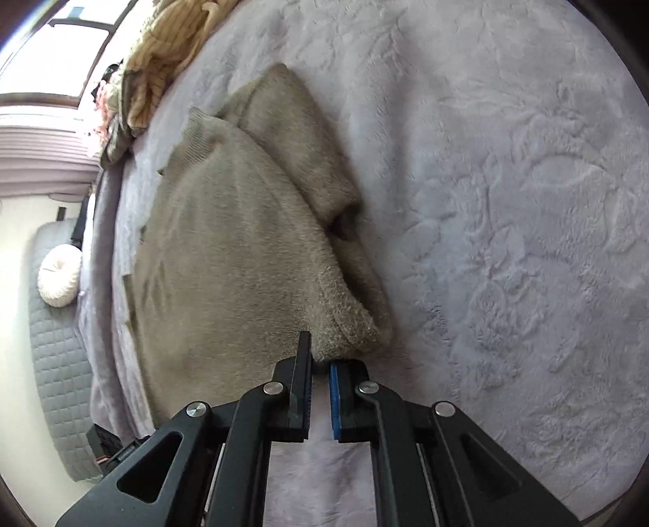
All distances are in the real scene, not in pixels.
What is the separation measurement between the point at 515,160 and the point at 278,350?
0.150 meters

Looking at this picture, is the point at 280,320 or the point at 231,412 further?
the point at 280,320

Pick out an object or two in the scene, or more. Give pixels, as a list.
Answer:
- round white cushion (61, 279)

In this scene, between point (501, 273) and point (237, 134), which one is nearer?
point (501, 273)

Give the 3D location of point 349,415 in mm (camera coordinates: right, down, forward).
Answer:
(10, 44, 70)

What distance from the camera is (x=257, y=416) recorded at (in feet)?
0.210

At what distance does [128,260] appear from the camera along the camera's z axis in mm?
365

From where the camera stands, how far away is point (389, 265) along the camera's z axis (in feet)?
0.361

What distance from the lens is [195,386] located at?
199 millimetres

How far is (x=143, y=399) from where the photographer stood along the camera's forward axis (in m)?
0.400

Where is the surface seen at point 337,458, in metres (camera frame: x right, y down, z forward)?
(0.011, 0.103, 0.113)

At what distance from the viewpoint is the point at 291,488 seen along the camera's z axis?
0.431 ft

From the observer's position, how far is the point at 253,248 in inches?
5.70

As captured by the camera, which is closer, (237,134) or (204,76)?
(237,134)

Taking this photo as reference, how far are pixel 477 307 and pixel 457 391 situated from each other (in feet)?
0.118

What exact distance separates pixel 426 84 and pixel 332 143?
64 mm

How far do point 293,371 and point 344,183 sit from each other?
8.8 cm

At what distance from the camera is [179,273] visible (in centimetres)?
20.3
